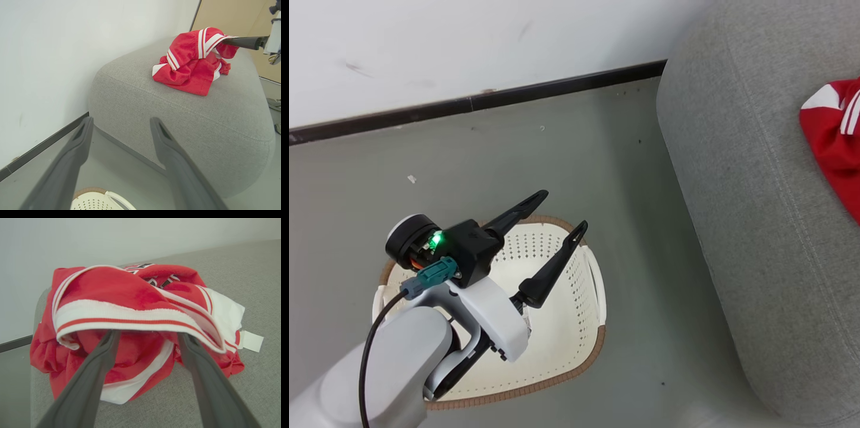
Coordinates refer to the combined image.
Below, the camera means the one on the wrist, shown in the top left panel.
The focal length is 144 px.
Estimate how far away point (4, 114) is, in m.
0.383
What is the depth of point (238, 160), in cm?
30.5
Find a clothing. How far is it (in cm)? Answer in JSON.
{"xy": [188, 67], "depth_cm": 34.8}
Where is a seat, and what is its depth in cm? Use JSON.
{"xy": [171, 116], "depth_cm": 35.9}
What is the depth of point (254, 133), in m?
0.298
